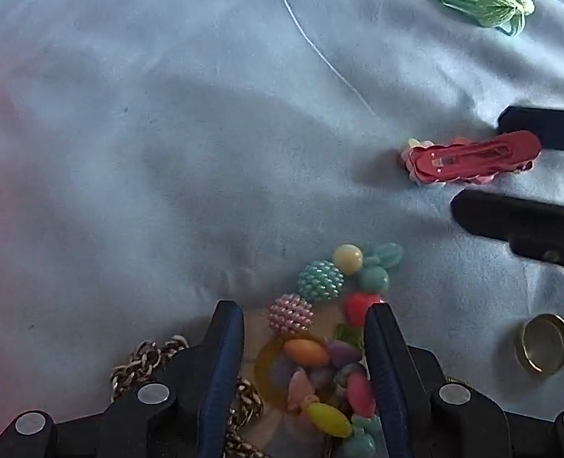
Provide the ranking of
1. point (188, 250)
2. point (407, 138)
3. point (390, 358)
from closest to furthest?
point (390, 358), point (188, 250), point (407, 138)

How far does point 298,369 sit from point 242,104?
92mm

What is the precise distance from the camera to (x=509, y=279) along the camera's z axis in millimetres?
135

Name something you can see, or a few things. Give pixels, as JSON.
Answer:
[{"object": "silver band ring", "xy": [546, 343]}, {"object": "colourful bead bracelet", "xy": [333, 340]}]

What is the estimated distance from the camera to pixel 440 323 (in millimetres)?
127

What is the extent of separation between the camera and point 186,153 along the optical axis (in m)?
0.139

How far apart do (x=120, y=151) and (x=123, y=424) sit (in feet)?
0.312

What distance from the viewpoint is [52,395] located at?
0.105 metres

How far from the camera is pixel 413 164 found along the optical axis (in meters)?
0.142

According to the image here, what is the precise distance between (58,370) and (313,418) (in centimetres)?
7.5

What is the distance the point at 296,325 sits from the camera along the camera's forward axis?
0.401 ft

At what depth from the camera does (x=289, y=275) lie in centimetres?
13.0

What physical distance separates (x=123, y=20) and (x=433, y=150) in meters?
0.134

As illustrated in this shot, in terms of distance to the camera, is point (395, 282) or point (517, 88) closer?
point (395, 282)

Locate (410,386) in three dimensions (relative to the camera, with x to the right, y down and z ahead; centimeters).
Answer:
(2.6, 3.3, 8.1)

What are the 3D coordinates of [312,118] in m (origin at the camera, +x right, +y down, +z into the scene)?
(0.011, -0.040, 0.150)

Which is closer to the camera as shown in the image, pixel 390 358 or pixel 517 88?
pixel 390 358

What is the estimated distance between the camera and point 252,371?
0.119 metres
